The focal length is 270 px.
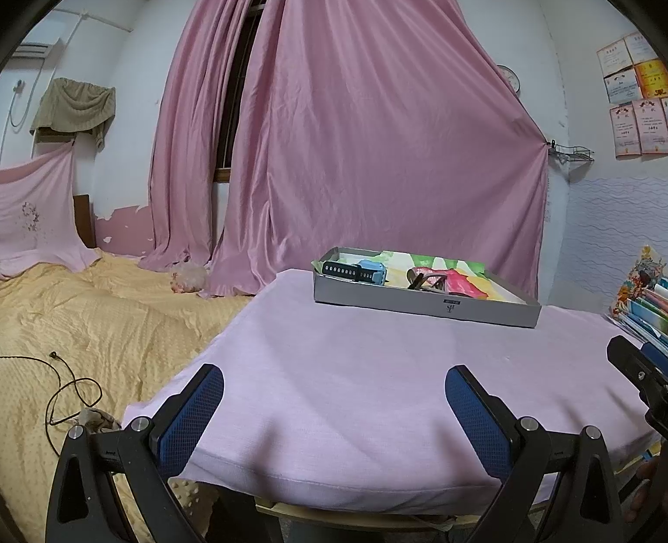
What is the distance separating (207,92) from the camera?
43.59 inches

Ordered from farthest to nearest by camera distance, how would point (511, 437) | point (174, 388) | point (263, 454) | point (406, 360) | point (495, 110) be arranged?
point (495, 110), point (406, 360), point (174, 388), point (263, 454), point (511, 437)

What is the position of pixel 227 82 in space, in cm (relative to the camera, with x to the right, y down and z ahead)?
(-59.3, -107.7, 114.6)

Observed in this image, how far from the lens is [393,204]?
3.727ft

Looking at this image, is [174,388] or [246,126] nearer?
[174,388]

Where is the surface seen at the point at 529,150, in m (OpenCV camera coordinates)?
(0.983, -0.637, 0.987)

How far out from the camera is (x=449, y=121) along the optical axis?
40.51 inches

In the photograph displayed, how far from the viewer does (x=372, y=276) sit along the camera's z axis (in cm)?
37.0

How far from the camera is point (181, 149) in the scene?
1.300m

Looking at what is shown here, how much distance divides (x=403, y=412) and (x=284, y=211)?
103.1 cm

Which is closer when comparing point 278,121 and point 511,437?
point 511,437

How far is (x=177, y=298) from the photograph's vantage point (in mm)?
1027

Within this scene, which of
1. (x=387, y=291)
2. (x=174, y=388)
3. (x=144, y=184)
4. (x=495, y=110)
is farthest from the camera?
(x=144, y=184)

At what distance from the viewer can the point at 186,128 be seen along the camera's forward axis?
1241 millimetres

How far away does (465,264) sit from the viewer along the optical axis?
1.794ft

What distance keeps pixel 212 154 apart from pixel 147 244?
32.83 inches

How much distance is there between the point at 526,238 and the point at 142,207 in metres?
2.343

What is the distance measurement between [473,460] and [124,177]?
89.55 inches

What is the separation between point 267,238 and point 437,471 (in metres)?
1.018

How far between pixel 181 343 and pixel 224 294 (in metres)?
0.326

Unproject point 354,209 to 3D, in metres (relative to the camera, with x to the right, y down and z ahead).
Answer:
(0.088, -0.270, 1.141)

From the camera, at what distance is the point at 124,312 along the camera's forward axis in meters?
0.727

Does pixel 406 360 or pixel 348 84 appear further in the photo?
pixel 348 84
